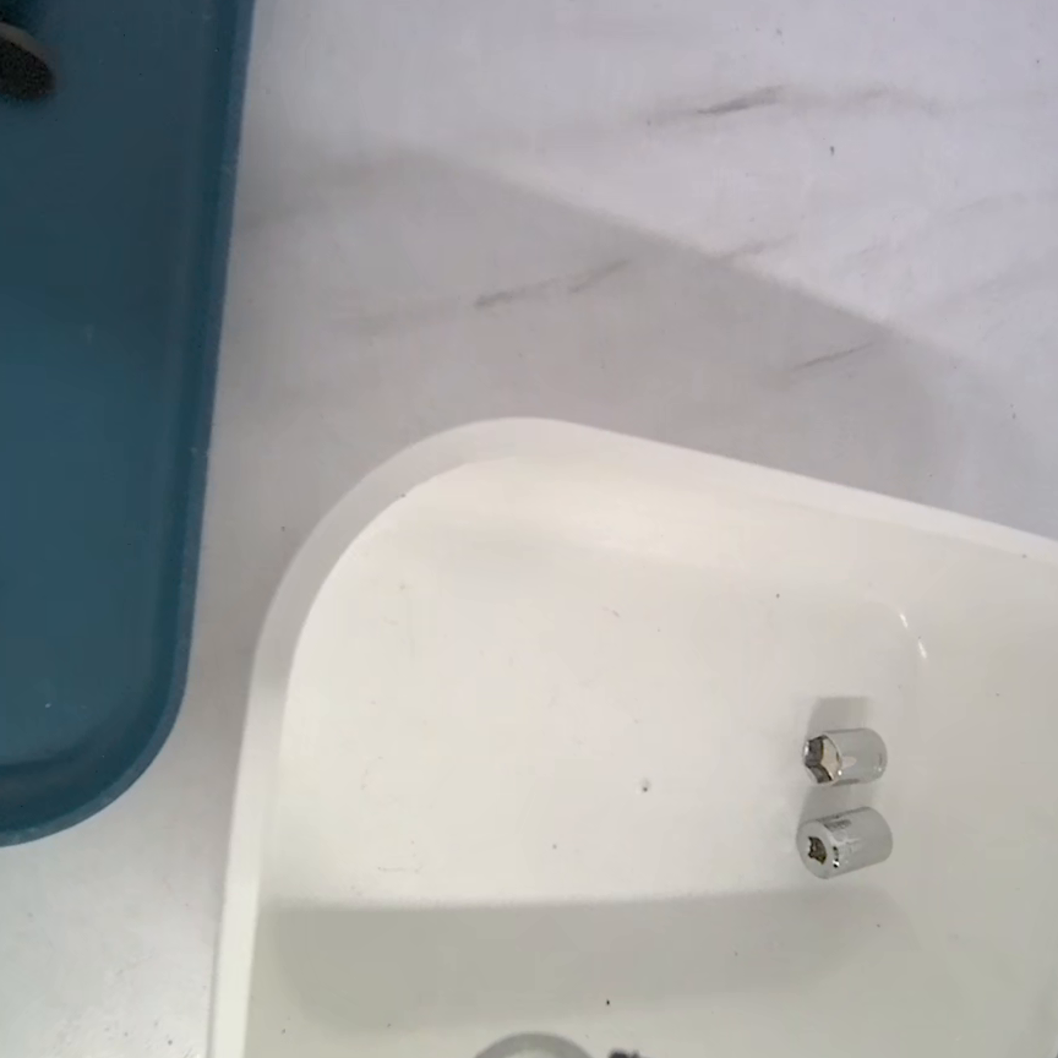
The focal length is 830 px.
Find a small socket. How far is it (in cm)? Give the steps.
Position in the image: (847, 839)
Endpoints: (798, 853), (890, 832)
Apparent size = sqrt((890 - 798)^2 + (853 - 832)^2) = 94 px
Real size: about 3.0 cm
Distance = focal length * real size / apparent size = 830 * 3.0 / 94 = 26.5 cm
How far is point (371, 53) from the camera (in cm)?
18.4
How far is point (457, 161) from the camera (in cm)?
19.5
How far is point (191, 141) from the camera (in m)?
0.171
